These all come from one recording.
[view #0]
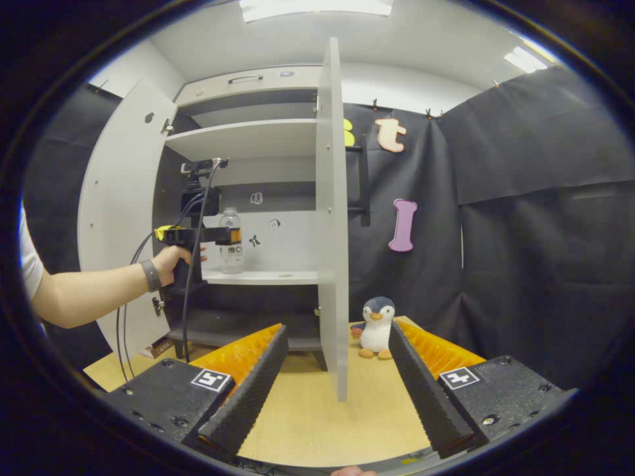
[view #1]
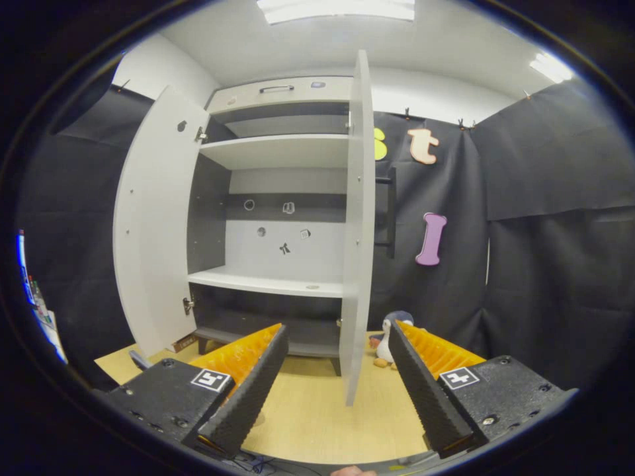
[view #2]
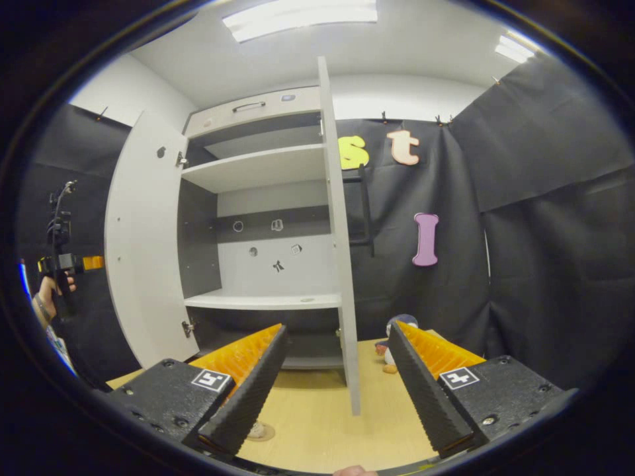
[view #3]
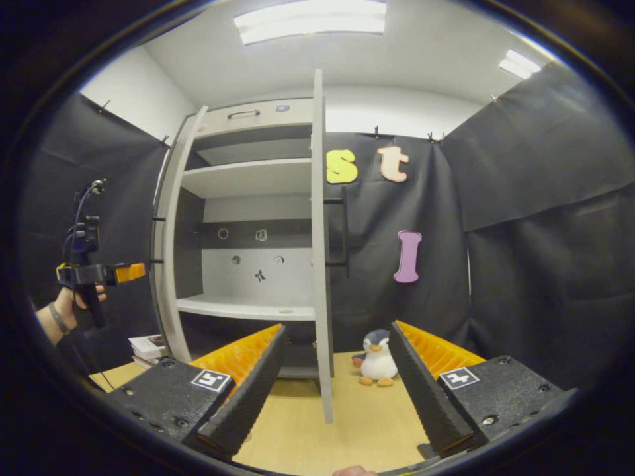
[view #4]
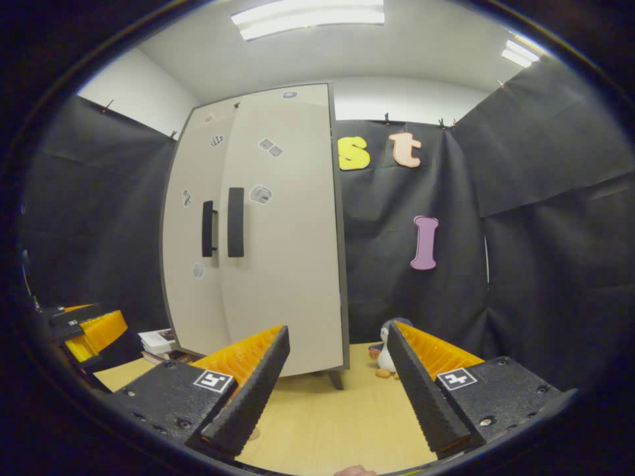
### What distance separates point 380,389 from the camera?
Approximately 46.1 cm.

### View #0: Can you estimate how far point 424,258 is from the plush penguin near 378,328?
Approximately 62.5 cm.

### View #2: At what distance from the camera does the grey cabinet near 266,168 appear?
Approximately 65.7 cm.

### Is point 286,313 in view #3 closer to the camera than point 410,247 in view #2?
Yes.

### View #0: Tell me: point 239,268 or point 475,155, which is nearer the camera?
Point 239,268.

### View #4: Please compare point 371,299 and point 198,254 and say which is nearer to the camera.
Point 198,254.

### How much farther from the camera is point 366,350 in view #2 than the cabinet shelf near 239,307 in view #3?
23.4 cm.

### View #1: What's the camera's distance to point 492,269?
Approximately 88.2 cm.

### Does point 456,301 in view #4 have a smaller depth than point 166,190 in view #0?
No.

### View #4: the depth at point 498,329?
Approximately 73.5 cm.

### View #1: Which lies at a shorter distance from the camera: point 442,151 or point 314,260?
Point 314,260.

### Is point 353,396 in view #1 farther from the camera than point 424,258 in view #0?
No.

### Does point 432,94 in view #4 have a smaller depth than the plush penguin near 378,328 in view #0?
No.

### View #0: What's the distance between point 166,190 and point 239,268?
Approximately 38.5 cm.

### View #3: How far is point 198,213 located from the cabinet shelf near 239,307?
Approximately 48.3 cm.

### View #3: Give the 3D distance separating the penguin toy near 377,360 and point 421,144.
Approximately 138.8 cm.

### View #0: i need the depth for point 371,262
Approximately 108.1 cm.

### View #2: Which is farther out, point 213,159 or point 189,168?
Point 213,159.

